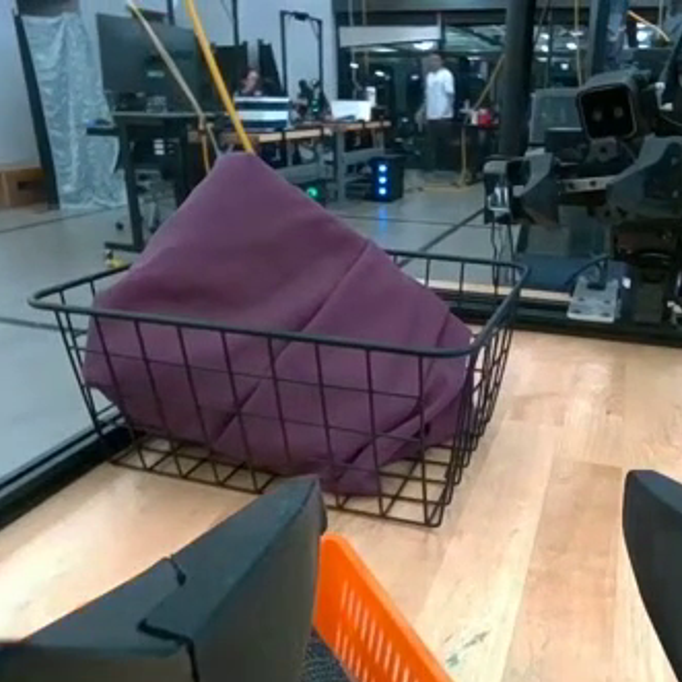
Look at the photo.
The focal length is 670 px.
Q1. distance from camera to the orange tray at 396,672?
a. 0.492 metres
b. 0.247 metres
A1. b.

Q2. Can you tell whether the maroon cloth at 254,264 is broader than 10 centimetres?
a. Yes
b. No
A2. a.

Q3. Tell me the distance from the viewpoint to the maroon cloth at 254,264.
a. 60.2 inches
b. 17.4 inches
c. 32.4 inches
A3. b.

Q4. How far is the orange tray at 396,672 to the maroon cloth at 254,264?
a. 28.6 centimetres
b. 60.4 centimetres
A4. a.

